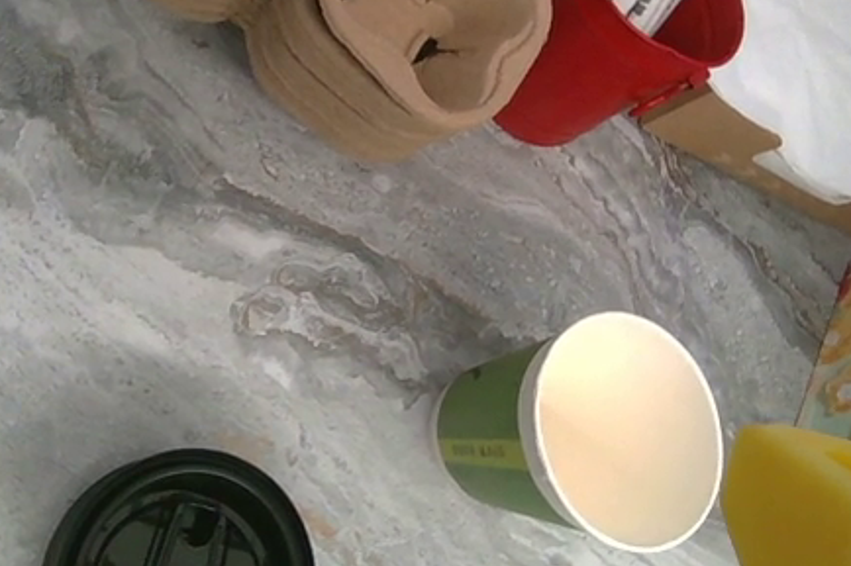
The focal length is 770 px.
1. Give the two-axis move, ignoring depth, that centers the gripper on the black lid. I need it in inches. Answer in a sentence.
Before approaching the black lid, the arm must first move 2.3 in left and 6.9 in down.
2. Please report the left/right offset of the green cup from the gripper. I need it in inches. Answer in a sentence.
Seen from the wrist camera, the green cup is offset from the fingertips by 4.1 in right.
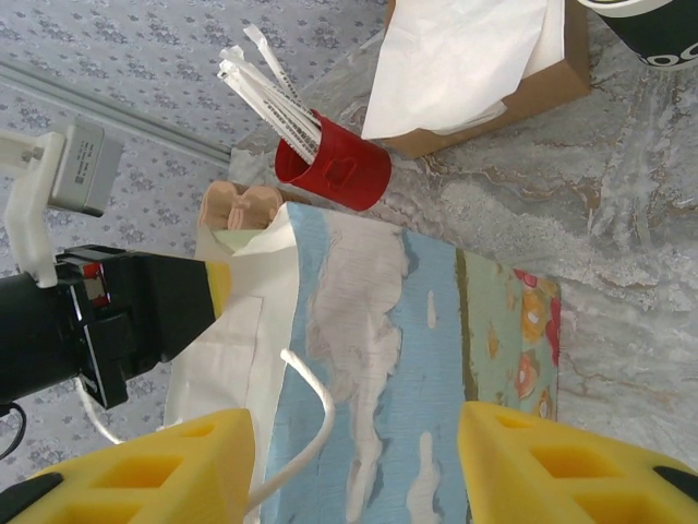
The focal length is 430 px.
3. Give the two-axis move, ignoring depth, that centers the gripper on the napkin box at pixel (480, 66). I need it in inches. Answer in a sentence.
Before approaching the napkin box at pixel (480, 66), the arm must first move 5.1 in right and 2.7 in up.
